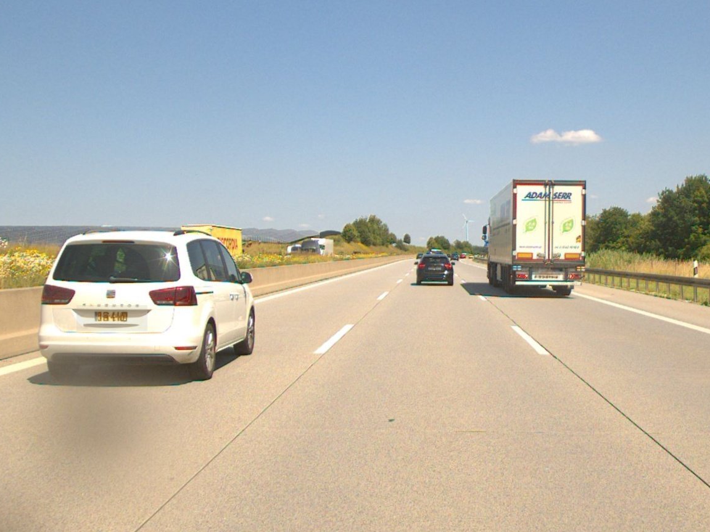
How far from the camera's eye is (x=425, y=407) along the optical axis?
32.0 ft

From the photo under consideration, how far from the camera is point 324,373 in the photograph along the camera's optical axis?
12.5 metres

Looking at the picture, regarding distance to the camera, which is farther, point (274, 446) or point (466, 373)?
point (466, 373)

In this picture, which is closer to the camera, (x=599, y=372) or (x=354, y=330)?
(x=599, y=372)

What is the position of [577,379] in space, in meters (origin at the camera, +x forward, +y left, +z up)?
(11.83, -2.68, -1.31)

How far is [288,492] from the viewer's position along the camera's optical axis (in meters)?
6.44

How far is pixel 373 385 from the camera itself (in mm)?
11373

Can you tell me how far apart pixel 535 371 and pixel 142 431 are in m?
5.75

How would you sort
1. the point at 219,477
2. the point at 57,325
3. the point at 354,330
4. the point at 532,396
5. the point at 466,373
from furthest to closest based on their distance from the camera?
the point at 354,330, the point at 466,373, the point at 532,396, the point at 57,325, the point at 219,477

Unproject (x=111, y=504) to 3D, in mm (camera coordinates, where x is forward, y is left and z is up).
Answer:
(6112, 1433, -1347)

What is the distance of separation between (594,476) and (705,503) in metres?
0.89

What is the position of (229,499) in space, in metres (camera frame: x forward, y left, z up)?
(6.25, 0.76, -1.36)

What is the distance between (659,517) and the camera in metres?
5.60

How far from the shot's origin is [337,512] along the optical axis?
5853 mm

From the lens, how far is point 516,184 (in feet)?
110

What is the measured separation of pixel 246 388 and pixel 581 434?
418cm

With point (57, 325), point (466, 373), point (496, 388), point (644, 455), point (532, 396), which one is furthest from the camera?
point (466, 373)

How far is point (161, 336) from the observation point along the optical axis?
9817 mm

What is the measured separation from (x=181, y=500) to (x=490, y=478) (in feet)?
6.65

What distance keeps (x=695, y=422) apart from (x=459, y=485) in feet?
11.4

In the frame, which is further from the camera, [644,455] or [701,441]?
[701,441]

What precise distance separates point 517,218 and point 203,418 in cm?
2577

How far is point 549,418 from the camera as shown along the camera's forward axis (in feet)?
30.0
